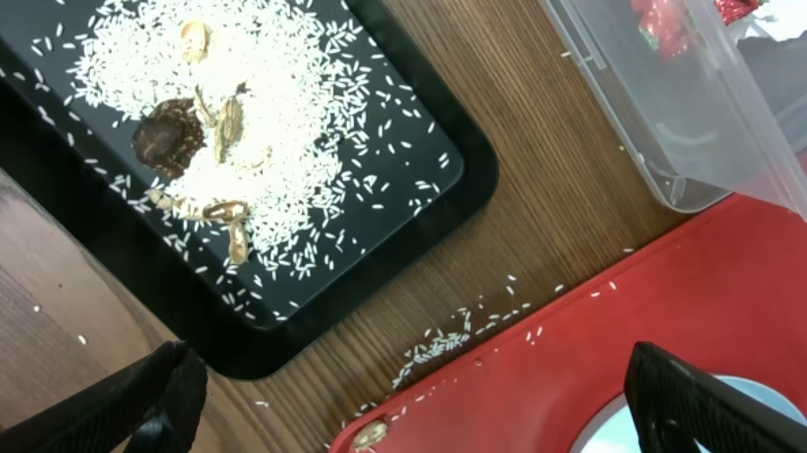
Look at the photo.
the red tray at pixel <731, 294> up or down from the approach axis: down
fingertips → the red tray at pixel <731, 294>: 29.4 centimetres
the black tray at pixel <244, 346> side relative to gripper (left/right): left
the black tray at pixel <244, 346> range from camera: 25.8 centimetres
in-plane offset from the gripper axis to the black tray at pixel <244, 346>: left 10.0 centimetres, down 11.4 centimetres
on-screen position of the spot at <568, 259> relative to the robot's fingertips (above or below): above
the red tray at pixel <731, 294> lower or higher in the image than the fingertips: higher
